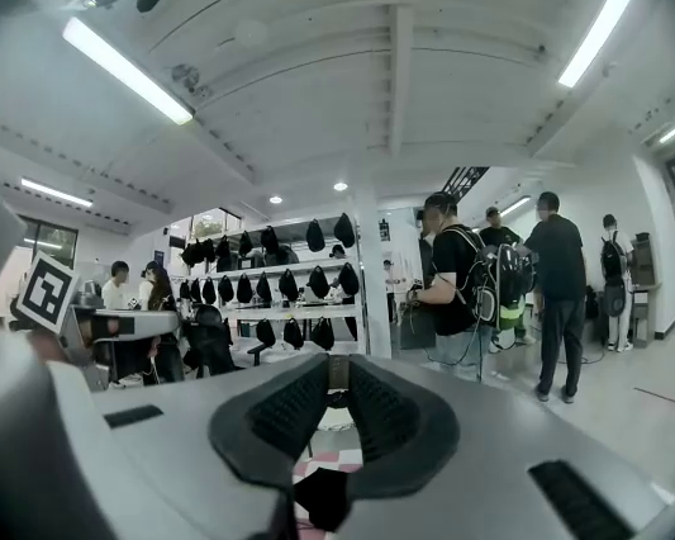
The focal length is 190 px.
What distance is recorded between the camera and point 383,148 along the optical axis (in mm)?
2074

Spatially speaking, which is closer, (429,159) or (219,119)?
(219,119)

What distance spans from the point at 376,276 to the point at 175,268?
19.362 feet

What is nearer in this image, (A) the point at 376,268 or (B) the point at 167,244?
(A) the point at 376,268

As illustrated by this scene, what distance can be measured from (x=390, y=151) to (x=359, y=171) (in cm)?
47.7

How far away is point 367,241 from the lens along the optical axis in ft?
6.37

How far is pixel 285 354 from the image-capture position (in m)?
1.60

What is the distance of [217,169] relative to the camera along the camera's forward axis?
2134mm

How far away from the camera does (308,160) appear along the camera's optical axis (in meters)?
2.27

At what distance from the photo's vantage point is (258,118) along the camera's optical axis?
59.33 inches

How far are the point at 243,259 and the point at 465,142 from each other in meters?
3.04

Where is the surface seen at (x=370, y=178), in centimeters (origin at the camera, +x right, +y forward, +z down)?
(37.5, 203.7, -105.2)

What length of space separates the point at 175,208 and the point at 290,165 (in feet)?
7.78

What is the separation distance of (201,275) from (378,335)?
1949mm

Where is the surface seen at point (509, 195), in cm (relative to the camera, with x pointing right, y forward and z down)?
(367.5, 306.5, -155.6)

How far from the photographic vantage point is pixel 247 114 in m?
1.43

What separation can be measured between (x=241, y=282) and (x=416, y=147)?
8.099 feet

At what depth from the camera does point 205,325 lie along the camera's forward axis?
50.16 inches

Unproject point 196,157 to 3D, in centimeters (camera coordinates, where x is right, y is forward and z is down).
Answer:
(-174.5, 183.9, -136.5)

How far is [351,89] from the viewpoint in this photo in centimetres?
128.9

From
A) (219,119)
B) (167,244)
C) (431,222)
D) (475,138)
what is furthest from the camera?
(167,244)

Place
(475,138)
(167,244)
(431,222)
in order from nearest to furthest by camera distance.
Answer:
(431,222)
(475,138)
(167,244)
